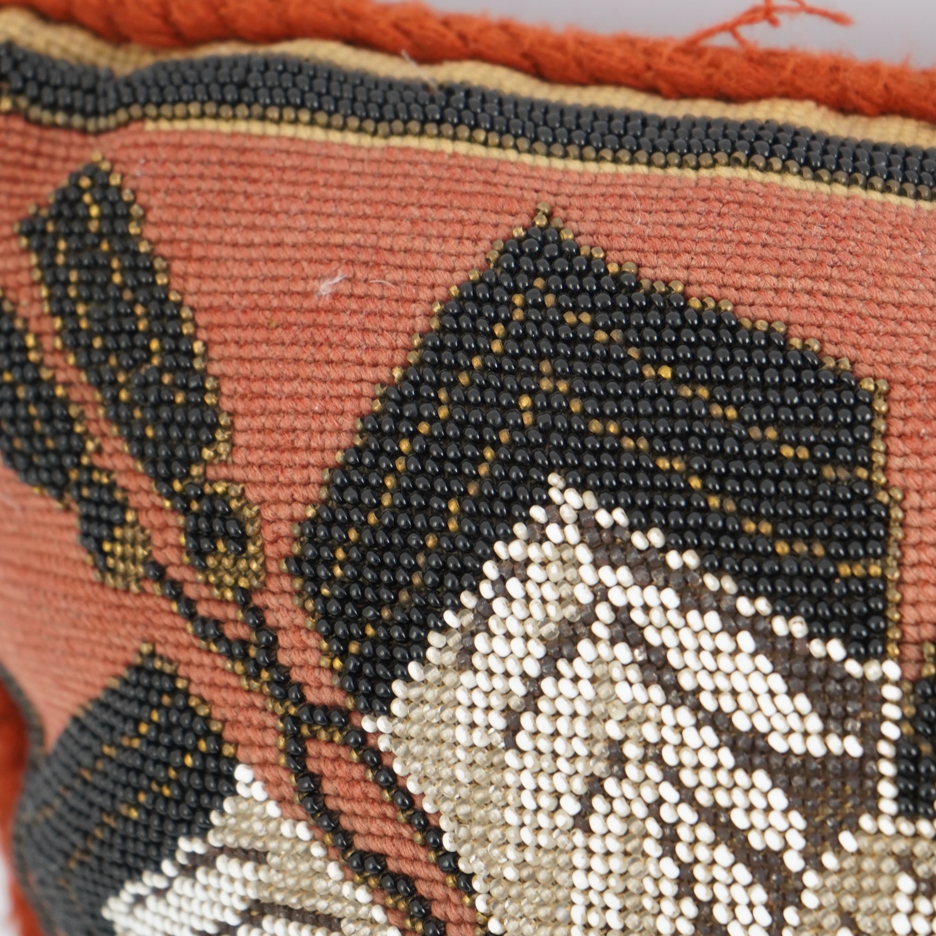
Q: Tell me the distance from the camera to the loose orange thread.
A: Approximately 16.6 centimeters.
